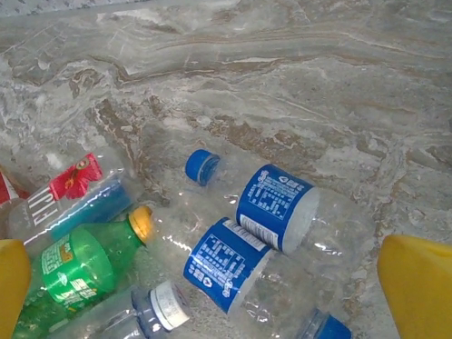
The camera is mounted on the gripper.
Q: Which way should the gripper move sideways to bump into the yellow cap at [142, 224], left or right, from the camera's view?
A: Left.
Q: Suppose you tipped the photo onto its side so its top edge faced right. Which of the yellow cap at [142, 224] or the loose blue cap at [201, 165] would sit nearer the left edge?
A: The yellow cap.
